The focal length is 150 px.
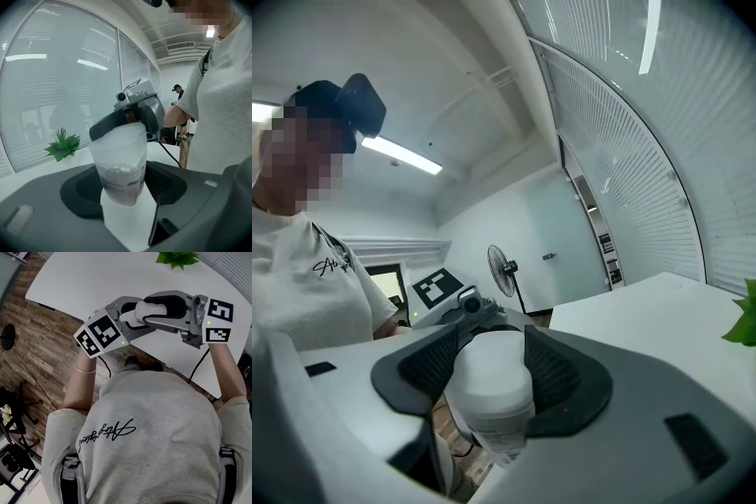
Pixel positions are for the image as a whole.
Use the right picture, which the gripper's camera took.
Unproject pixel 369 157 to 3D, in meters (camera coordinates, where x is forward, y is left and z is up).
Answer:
(1.626, 2.117, 1.533)

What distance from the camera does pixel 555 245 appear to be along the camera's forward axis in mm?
2354

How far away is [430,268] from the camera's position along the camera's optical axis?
10.191 ft

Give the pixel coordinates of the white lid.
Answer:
(490, 369)

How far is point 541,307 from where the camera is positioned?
2.482 m

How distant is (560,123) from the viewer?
1234mm

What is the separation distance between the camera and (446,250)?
3.345 metres

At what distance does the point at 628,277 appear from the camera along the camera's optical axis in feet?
3.683

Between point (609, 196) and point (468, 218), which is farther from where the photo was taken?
point (468, 218)

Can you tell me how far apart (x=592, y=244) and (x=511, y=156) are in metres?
2.163

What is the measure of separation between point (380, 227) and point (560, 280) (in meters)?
3.311

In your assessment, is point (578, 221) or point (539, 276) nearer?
point (578, 221)

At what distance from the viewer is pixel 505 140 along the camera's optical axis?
258.9cm

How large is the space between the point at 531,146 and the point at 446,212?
2.306 m

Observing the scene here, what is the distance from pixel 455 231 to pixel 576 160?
104.58 inches

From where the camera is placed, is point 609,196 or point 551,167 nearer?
point 609,196

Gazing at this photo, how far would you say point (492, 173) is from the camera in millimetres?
2777

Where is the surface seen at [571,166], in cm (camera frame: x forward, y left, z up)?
(210.7, -108.4, 134.7)
